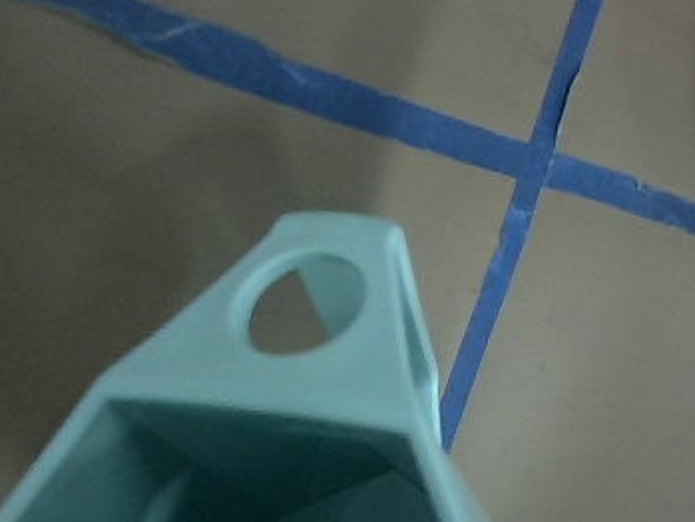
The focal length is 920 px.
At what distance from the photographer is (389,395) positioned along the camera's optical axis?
0.150 metres

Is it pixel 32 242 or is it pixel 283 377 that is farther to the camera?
pixel 32 242

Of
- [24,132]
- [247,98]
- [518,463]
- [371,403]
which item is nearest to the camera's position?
[371,403]

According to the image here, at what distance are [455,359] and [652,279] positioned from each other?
0.271 feet

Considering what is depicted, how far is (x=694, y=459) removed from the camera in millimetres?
346

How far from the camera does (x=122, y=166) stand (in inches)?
7.42

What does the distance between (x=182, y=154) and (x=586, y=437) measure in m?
0.176

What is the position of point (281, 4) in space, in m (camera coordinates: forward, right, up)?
(0.197, -0.013, 0.053)

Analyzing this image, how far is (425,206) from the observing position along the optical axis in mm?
234

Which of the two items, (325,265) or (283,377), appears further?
(325,265)

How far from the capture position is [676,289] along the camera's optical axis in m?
0.306

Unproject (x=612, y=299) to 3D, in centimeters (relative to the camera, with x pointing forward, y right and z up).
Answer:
(28.8, 8.4, -1.2)

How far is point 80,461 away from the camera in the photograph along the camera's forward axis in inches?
5.78

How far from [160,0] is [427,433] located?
0.098m

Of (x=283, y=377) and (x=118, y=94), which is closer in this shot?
(x=283, y=377)

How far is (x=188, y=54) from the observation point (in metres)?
0.189

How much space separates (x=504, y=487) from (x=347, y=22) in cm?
15.4

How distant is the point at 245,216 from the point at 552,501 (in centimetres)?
16.0

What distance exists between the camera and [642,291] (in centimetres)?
29.5

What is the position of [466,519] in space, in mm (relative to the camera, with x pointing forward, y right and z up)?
(150, 20, -43)

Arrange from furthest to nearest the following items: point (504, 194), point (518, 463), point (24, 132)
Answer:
point (518, 463)
point (504, 194)
point (24, 132)

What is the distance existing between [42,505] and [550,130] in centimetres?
16.5

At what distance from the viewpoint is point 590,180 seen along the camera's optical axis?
26.6 centimetres
